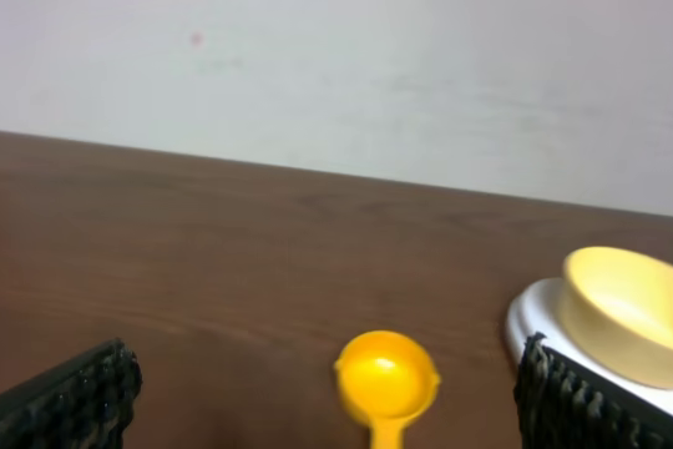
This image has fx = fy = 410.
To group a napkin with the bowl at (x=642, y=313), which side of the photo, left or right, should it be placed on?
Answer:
right
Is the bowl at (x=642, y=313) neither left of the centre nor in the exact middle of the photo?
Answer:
yes
